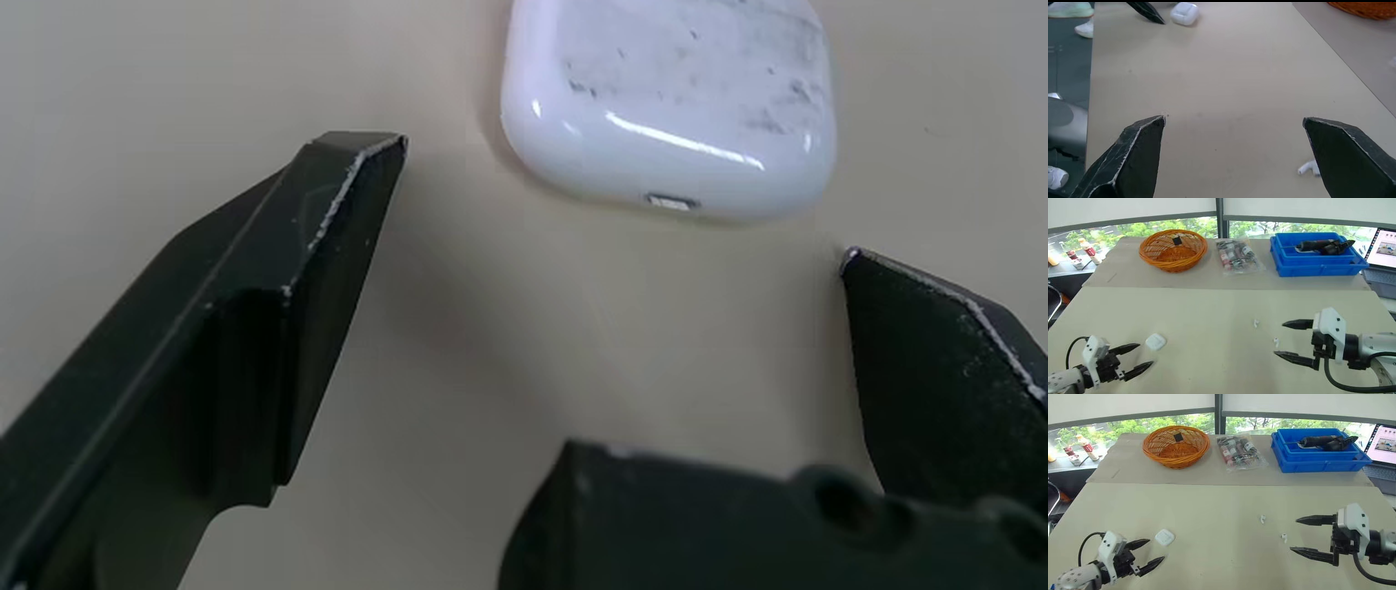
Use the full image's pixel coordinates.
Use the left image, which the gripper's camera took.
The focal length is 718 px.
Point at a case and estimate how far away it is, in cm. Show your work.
Position in the image: (668, 74)
Edges: (505, 54), (833, 106)
Apparent size = √((833 - 505)² + (106 - 54)²) = 332 px
Physical size ≈ 4.5 cm
Depth = focal length × physical size / apparent size = 718 × 4.5 / 332 = 9.7 cm
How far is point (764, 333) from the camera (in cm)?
10.2
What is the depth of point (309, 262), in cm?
6.5
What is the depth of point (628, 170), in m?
0.09
